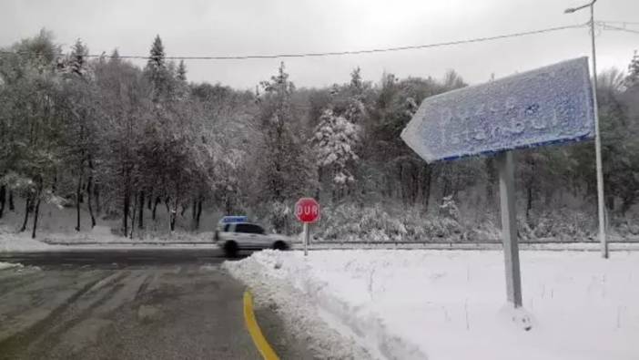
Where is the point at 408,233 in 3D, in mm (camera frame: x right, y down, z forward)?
(6957, 4210, 39781)

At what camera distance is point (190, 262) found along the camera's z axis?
2098 centimetres

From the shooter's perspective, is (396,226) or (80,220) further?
(80,220)

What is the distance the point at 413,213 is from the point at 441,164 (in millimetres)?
7321

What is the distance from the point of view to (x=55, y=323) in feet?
23.7

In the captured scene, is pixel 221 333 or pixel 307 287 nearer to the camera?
pixel 221 333

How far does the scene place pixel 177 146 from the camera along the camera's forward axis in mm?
39719

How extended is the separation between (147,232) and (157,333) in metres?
35.6

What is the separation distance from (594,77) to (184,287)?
59.7 ft

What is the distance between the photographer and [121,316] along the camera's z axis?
7.77m

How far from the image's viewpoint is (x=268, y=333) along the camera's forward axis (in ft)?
22.3

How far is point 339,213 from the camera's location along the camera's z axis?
40031 mm

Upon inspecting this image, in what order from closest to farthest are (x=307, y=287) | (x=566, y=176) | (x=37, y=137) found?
(x=307, y=287) < (x=37, y=137) < (x=566, y=176)

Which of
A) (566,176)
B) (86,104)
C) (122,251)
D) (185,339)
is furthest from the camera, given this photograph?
(566,176)

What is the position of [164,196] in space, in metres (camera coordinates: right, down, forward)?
(-12.80, 1.35, 41.84)

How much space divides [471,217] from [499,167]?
39.2m

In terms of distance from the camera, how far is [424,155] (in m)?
6.56

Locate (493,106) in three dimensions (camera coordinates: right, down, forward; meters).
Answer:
(2.03, -0.86, 5.90)

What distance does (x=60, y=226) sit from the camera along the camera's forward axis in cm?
4338

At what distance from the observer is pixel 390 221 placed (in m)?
39.5

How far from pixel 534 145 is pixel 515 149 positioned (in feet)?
0.91

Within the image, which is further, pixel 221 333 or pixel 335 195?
pixel 335 195

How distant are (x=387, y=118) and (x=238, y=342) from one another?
4242 cm
